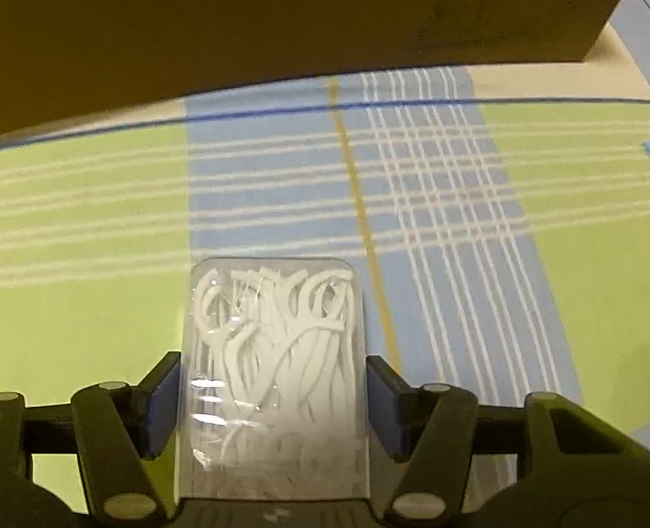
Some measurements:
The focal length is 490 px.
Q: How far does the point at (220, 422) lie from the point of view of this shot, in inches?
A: 5.1 in
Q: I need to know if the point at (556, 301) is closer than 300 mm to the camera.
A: yes
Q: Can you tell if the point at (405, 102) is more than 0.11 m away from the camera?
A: yes
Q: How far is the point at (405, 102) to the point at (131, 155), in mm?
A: 130 mm
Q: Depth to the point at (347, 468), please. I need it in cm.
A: 12.9 cm
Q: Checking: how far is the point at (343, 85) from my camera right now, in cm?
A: 22.5 cm
